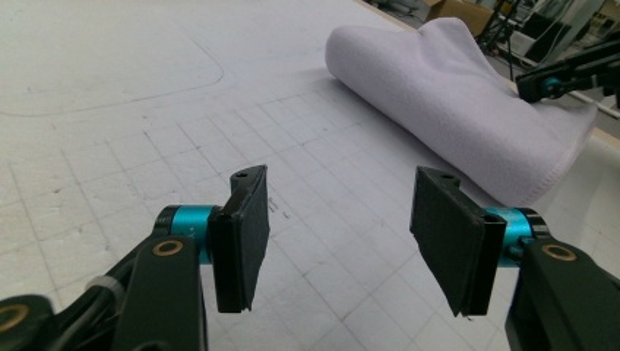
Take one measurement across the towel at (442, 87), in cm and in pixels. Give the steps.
Real span ~ 18.3 cm
Opposite edges: (346, 26), (569, 167)
Span in pixels = sqrt((569 - 346)**2 + (167 - 26)**2) = 264 px
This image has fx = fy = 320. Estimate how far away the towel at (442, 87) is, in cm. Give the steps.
Depth = focal length * real span / span in pixels = 320 * 18.3 / 264 = 22.2 cm
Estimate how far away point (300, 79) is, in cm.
27.2
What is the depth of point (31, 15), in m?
0.24
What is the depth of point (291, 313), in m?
0.13
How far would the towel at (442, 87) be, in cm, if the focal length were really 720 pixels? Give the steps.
Depth = focal length * real span / span in pixels = 720 * 18.3 / 264 = 49.9 cm
